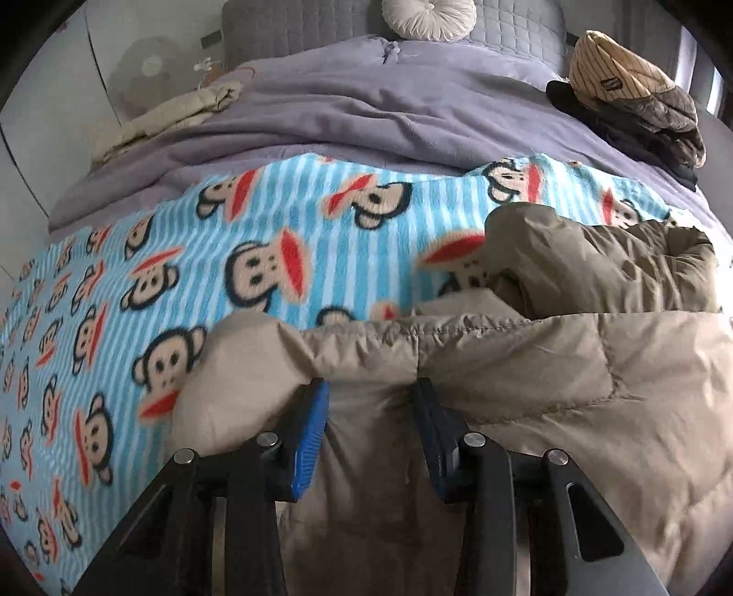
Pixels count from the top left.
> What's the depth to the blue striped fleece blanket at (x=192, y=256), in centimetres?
21.7 centimetres
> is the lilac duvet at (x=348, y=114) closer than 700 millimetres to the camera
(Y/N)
Y
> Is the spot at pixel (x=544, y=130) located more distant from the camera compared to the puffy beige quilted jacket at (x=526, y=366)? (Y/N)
Y
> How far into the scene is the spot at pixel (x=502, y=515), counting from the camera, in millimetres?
47 millimetres
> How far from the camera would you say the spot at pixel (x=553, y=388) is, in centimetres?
10.4 centimetres
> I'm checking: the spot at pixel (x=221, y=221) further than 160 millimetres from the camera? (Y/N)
Y
